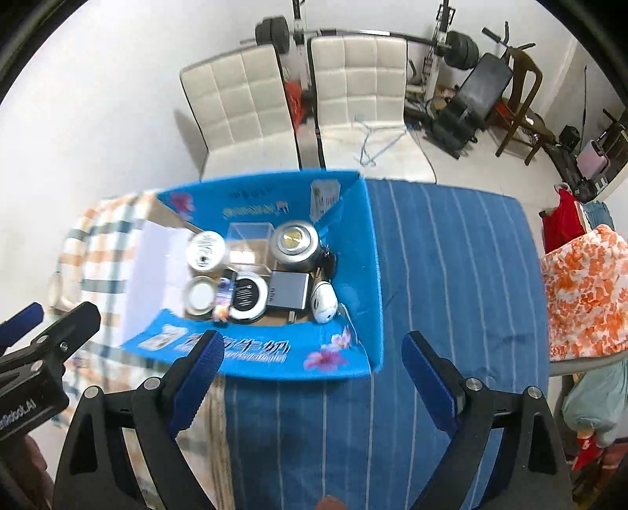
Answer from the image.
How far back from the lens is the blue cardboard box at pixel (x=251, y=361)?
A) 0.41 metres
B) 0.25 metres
B

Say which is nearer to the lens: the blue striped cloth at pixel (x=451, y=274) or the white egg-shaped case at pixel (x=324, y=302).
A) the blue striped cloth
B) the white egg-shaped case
B

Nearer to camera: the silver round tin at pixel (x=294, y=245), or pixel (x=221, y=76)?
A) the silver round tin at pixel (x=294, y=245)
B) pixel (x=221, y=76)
A

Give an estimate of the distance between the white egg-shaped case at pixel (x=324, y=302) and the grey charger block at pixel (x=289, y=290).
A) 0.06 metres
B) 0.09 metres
A

